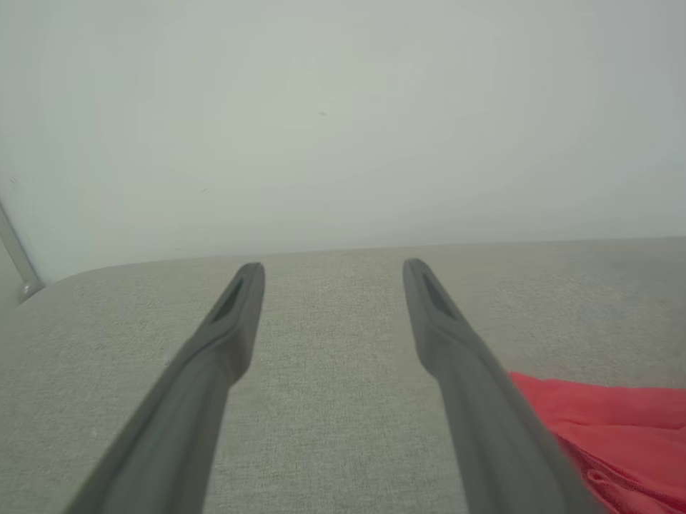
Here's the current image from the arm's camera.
In the real scene, point <424, 220> and point <73, 460> are separated by 562 mm, point to point.
The segment joining point <387, 396> and point <404, 435> has a length of 32 mm.
As the crow flies, point <521, 229> to point <681, 222> is 348 mm.
Comparing point <404, 435> and point <681, 222>, the smaller distance from the camera belongs to point <404, 435>.
